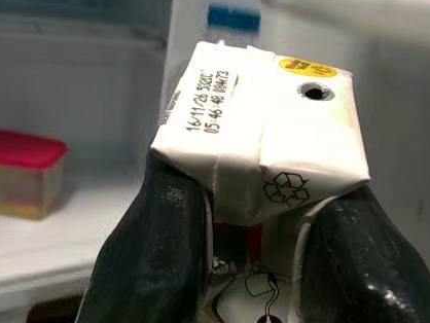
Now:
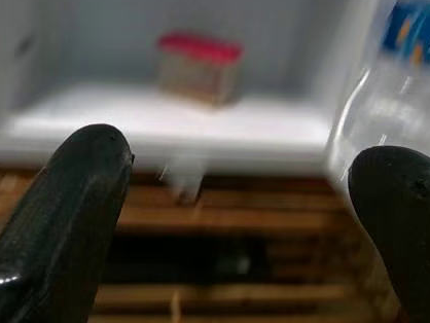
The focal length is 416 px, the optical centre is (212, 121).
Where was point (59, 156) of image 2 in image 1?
on the gripper
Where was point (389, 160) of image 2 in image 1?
on the gripper
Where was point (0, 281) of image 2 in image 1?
on the gripper
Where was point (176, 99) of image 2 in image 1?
out of view
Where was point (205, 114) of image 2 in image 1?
[27, 229]
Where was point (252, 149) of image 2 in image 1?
[84, 267]
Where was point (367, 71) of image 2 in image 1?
hidden
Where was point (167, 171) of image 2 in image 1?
out of view
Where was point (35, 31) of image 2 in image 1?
out of view
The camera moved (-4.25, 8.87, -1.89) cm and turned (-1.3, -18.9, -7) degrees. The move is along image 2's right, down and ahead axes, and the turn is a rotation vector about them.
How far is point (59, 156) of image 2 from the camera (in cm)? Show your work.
In image 1: it moves with the camera, so can't triangulate
Depth by eye ≈ 8.0 cm
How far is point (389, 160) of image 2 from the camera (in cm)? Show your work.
In image 1: it moves with the camera, so can't triangulate
Depth by eye ≈ 8.7 cm
